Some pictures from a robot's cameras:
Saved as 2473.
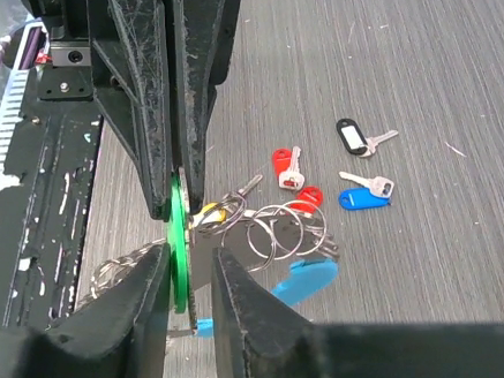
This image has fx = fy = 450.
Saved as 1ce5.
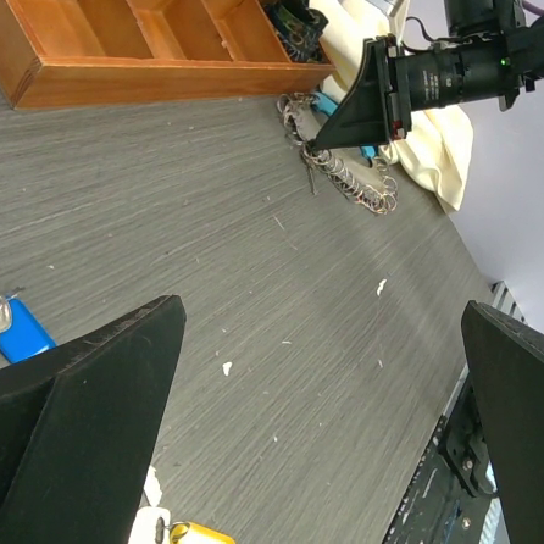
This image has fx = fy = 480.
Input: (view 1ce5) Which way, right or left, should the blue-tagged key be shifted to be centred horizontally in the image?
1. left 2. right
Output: 2
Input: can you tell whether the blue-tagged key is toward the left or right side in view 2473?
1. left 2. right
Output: 2
